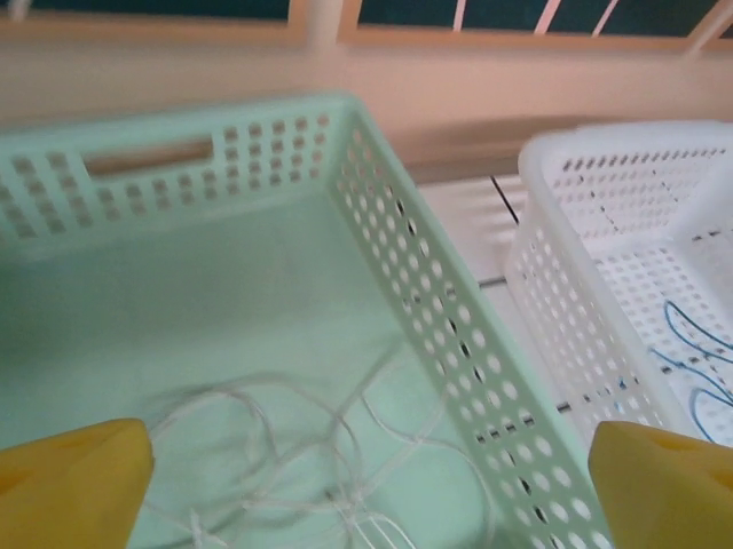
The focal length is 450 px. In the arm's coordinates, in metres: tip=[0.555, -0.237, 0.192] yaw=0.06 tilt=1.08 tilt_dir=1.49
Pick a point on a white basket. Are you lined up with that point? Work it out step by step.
White basket: at (624, 231)
Going straight down, the gripper lands at: (288, 524)
Offset right in the picture ≈ 0.260 m
Offset up in the picture ≈ 0.224 m
Picture right, in the arm's axes = (cos(yaw), sin(yaw)) = (cos(0.06), sin(0.06)) = (0.998, 0.060)
Picture up, in the arm's axes = (-sin(yaw), cos(yaw)) = (-0.060, 0.998)
Move = offset right × picture right + offset up × picture up = 0.260 × (0.998, 0.060) + 0.224 × (-0.060, 0.998) = (0.246, 0.239) m
New position = tip + move = (0.555, -0.237) + (0.246, 0.239) = (0.801, 0.002) m
Length of the move = √(0.246² + 0.239²) = 0.343 m
Lined up (within 0.02 m)? 0.343 ≥ 0.02, so no
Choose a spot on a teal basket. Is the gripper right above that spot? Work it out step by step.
Teal basket: at (187, 252)
Going straight down, the gripper lands at: (288, 524)
Offset right in the picture ≈ -0.081 m
Offset up in the picture ≈ 0.153 m
Picture right, in the arm's axes = (cos(yaw), sin(yaw)) = (cos(0.06), sin(0.06)) = (0.998, 0.060)
Picture up, in the arm's axes = (-sin(yaw), cos(yaw)) = (-0.060, 0.998)
Move = offset right × picture right + offset up × picture up = -0.081 × (0.998, 0.060) + 0.153 × (-0.060, 0.998) = (-0.090, 0.148) m
New position = tip + move = (0.555, -0.237) + (-0.090, 0.148) = (0.465, -0.089) m
Length of the move = √((-0.090)² + 0.148²) = 0.173 m
Lined up (within 0.02 m)? 0.173 ≥ 0.02, so no
